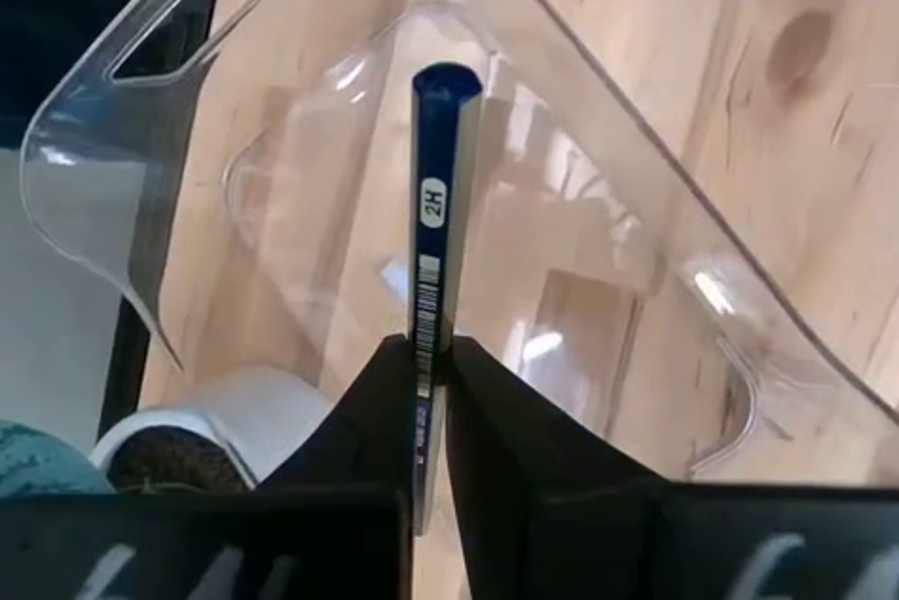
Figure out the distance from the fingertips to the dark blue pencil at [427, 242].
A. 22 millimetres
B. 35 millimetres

B.

